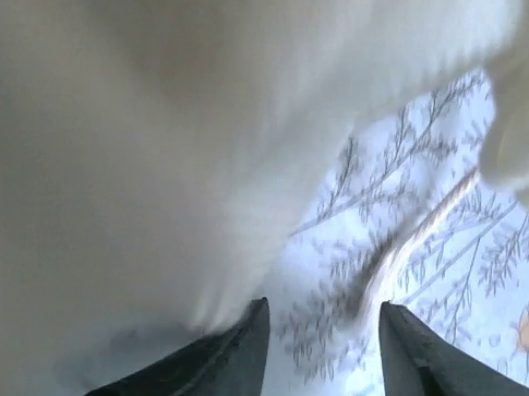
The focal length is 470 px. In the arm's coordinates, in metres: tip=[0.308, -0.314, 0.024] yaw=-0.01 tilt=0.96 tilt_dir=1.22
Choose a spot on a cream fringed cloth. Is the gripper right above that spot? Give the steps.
Cream fringed cloth: pixel (109, 128)
Going straight down, the gripper lands at: (305, 310)
Error right in the image ≈ -0.062 m
Error up in the image ≈ 0.054 m
Image right, in the arm's axes = (cos(yaw), sin(yaw)) = (cos(-0.01), sin(-0.01)) = (1.000, -0.010)
Image up, in the arm's axes = (-sin(yaw), cos(yaw)) = (0.010, 1.000)
Move = error right * image right + error up * image up = -0.062 * (1.000, -0.010) + 0.054 * (0.010, 1.000) = (-0.061, 0.055) m
Goal = tip + move = (0.308, -0.314) + (-0.061, 0.055) = (0.247, -0.259) m
Length of the move = sqrt((-0.061)^2 + 0.055^2) = 0.082 m
Lined up (within 0.02 m)? 0.082 >= 0.02, so no
